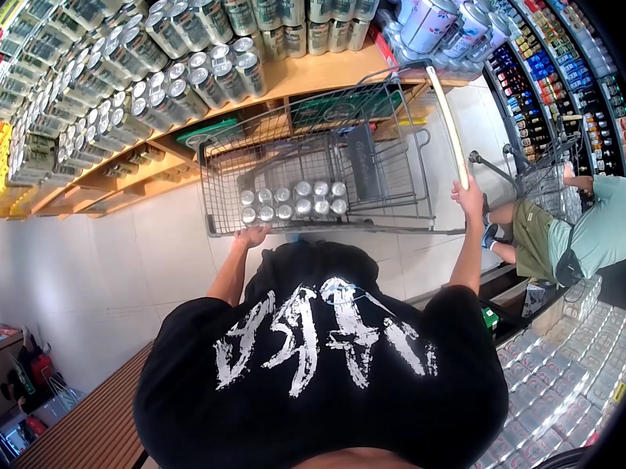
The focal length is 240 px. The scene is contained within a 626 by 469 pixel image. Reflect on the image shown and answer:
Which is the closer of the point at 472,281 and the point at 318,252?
the point at 472,281

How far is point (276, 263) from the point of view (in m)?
0.576

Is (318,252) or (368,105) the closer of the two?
(318,252)

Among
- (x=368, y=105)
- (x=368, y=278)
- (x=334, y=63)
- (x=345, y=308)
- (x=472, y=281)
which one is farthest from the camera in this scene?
(x=368, y=105)

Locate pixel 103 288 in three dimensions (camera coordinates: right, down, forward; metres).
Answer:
(-1.656, 0.446, 1.336)

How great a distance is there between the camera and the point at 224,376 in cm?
21.9

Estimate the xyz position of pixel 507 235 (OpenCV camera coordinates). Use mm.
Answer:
(1549, 11, 1433)

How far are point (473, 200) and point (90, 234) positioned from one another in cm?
222.1

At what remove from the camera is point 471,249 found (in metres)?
0.452

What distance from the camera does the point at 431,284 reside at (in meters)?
1.471

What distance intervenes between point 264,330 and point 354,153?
27.93 inches

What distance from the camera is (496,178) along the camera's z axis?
1318 millimetres

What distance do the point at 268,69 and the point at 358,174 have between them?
0.485 m

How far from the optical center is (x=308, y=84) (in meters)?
0.648

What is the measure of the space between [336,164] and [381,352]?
874 millimetres

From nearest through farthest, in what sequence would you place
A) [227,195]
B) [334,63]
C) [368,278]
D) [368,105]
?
[368,278]
[334,63]
[368,105]
[227,195]

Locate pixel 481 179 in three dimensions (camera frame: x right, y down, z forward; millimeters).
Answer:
(1182, -372, 1341)

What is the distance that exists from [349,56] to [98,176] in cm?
120.8

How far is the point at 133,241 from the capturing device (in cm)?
128.9

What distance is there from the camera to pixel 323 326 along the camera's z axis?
1.036 ft

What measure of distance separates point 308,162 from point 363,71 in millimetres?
469

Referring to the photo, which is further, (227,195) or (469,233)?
(227,195)

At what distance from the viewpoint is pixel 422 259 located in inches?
57.11
